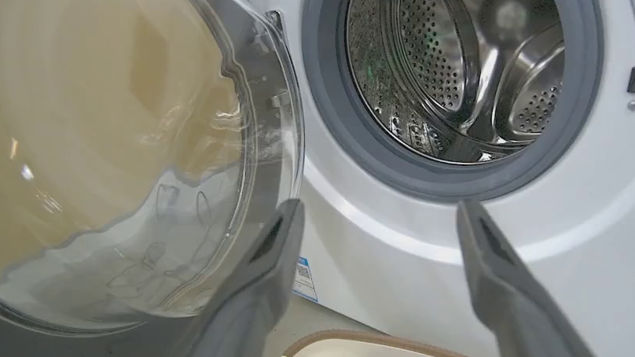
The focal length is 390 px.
If I'm looking through this camera, how far away is pixel (421, 135), in centimetres? Return JSON.
=> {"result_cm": 79.1}
Between pixel (522, 223) and pixel (358, 285), how much farther out is the latter, in centimetres? Return JSON.
=> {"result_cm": 22.1}
Please determine how far apart pixel (514, 90) and pixel (358, 285) are. Measure in centimetres. Return JSON.
=> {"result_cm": 46.9}
From this vantage point, how far off is pixel (592, 324), in centimetres? Return JSON.
=> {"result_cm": 38.6}
From where this photo was taken, how far away is pixel (445, 333), in centimetres? Return JSON.
=> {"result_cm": 54.9}
